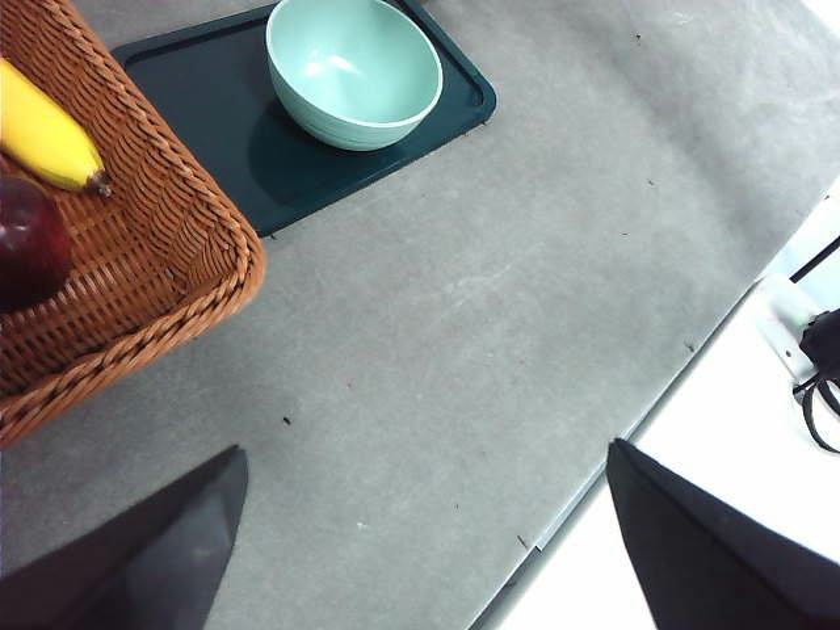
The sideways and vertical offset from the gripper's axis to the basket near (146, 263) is 16.4 cm to the left and 2.1 cm down.
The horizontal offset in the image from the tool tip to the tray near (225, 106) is 14.3 cm to the left.
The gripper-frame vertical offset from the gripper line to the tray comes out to 6.1 cm up.
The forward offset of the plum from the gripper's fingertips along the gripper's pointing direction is 16.2 cm.
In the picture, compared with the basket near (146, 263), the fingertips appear lower.
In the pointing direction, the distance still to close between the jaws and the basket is 22.7 cm.
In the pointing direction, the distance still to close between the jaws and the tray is 33.5 cm.
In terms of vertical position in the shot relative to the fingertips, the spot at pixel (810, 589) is further down.
